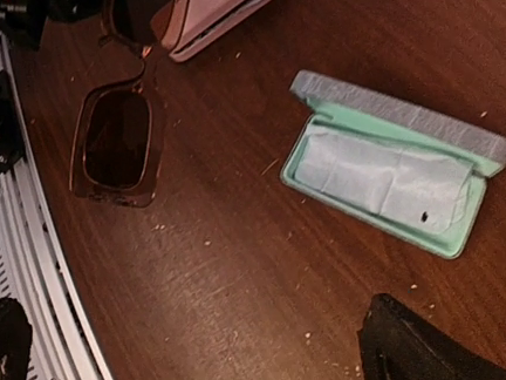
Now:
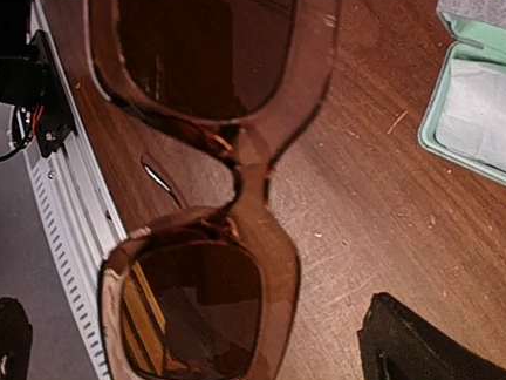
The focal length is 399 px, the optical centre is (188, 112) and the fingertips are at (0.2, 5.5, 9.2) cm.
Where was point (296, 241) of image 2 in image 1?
[191, 247]
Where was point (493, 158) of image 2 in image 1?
[335, 192]
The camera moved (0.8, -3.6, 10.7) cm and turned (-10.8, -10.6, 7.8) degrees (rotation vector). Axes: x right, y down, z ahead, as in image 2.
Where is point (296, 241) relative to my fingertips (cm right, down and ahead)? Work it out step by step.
Same point in image 1: (191, 247)
Lens distortion: noticeable, but triangulation still works here
Corrected for the turn = (191, 247) rotated by (10.8, 10.6, -7.8) degrees = (277, 163)
Parallax in y = 163 − 241 = -78 px
Pixels from centre = 163 − 112 = 51 px
Depth = (focal length × move down − pixels from centre × move ahead) / parallax = (399 × (-3.6) − 51 × 10.7) / (-78) = (-1436.4 − 545.7) / (-78) = -1982.1 / (-78) = 25.4 cm
Right of the camera ≈ 7.4 cm
Down from the camera ≈ 8.8 cm
From the fingertips = (right, down, depth) − fingertips = (7.4, 8.8, 25.4) − (0.2, 5.5, 9.2) = (7.2, 3.3, 16.2) cm
Would closing now pinch that exact spot? no
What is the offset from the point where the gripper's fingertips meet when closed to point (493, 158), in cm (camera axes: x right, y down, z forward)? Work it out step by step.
Same point in image 1: (335, 192)
Lens distortion: too large to triangulate
Estimated depth ≈ 17.4 cm
Right of the camera ≈ 16.9 cm
Down from the camera ≈ 2.6 cm
From the fingertips = (right, down, depth) − fingertips = (16.9, 2.6, 17.4) − (0.2, 5.5, 9.2) = (16.7, -2.9, 8.2) cm
Would closing now pinch that exact spot? no
